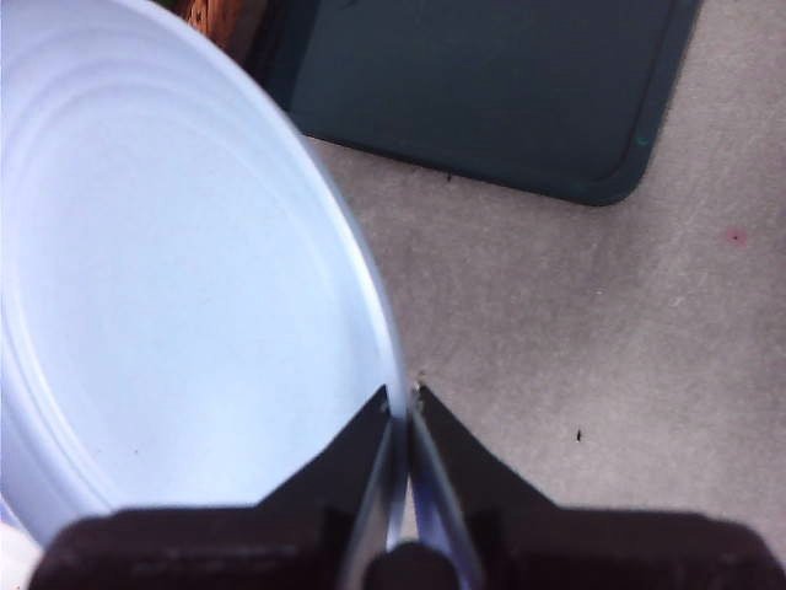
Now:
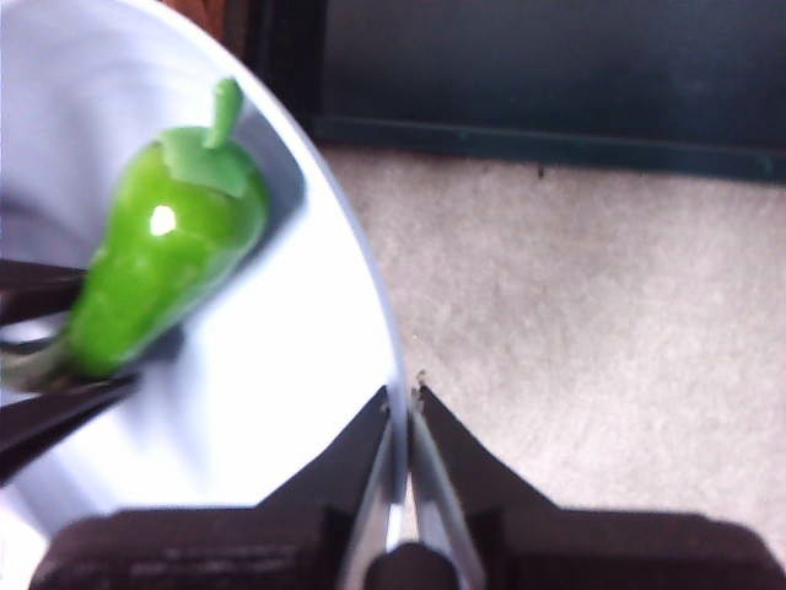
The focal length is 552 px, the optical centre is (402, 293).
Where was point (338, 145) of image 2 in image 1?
[307, 138]
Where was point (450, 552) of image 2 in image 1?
on the gripper
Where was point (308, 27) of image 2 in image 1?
[302, 56]
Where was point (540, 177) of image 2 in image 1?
[448, 181]
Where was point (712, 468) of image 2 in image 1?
[530, 375]
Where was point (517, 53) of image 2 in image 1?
[445, 103]
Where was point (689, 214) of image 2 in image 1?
[533, 215]
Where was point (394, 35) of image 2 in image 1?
[365, 74]
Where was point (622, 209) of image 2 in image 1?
[495, 207]
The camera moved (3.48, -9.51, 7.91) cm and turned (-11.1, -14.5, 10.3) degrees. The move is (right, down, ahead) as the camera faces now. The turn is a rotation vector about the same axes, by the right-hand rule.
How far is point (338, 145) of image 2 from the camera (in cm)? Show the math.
In image 1: (307, 138)
Lens distortion: small
Without the rotation = (307, 138) rotated by (11.1, 14.5, -10.3) degrees = (408, 27)
Disparity in y = 27 - 145 = -118 px
Pixels from centre = 27 - 293 = -266 px
Depth = (focal length * move down - pixels from centre * move ahead) / disparity = (552 * (-9.51) - (-266) * 7.91) / (-118) = (-5249.52 - (-2104.06)) / (-118) = -3145.46 / (-118) = 26.7 cm
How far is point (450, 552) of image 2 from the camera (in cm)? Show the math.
In image 1: it moves with the camera, so can't triangulate
Estimated depth ≈ 8.3 cm
